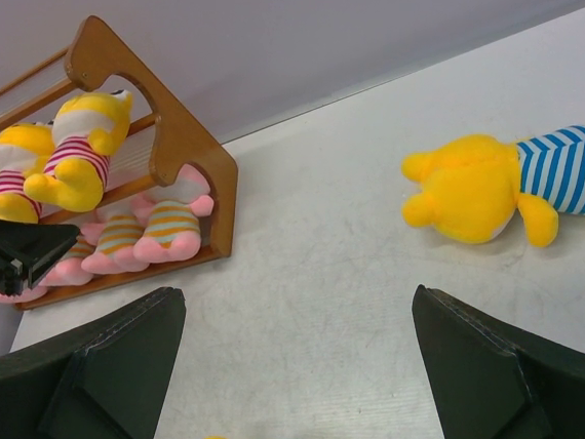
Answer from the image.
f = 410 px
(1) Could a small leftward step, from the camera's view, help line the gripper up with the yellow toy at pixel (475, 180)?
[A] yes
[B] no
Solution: [B]
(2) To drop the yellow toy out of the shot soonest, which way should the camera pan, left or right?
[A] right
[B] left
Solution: [B]
